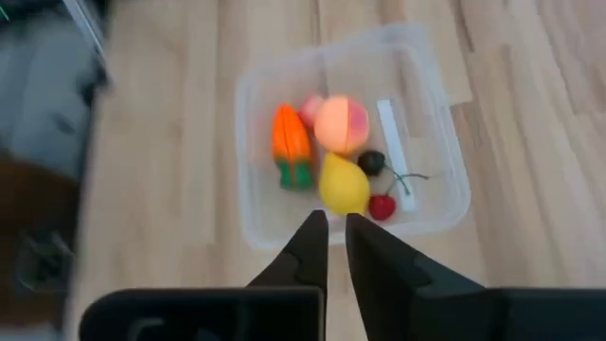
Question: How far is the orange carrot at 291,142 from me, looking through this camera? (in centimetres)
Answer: 28.8 cm

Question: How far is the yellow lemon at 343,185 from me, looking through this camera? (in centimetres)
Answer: 25.5 cm

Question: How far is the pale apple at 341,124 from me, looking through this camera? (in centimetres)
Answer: 26.6 cm

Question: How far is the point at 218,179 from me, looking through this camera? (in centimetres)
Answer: 34.4 cm

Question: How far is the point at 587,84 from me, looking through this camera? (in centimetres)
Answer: 26.0 cm

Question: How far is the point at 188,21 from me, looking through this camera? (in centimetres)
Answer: 42.8 cm

